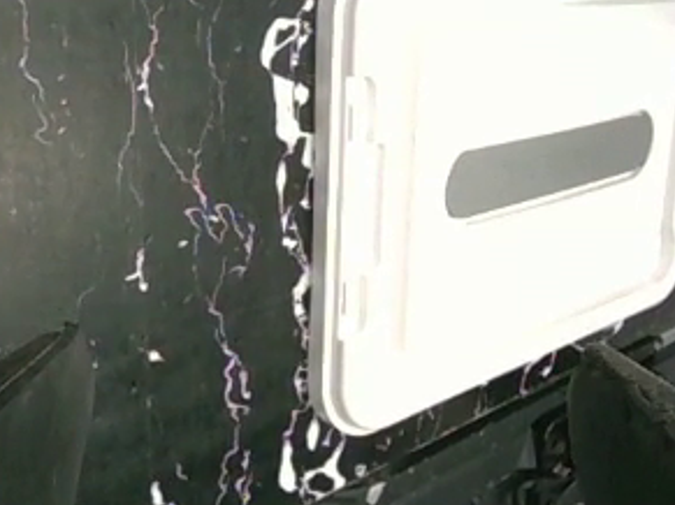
Ranking point (472, 237) and point (613, 408) by depth, the farther comes out as point (472, 237).
Ranking point (144, 93) and point (402, 262) by depth, the farther comes out as point (402, 262).
Ranking point (260, 429) and point (126, 371) by depth, the farther comes out as point (260, 429).
In camera coordinates, point (555, 388) has a depth of 57.8 centimeters.
Taking depth into account, point (613, 408) and point (126, 371) are 26.5 centimeters apart.
As the crow flies, point (472, 237) to point (402, 262) is 4.5 centimeters.
The distance from point (144, 93) to point (555, 388) is 33.4 centimeters.
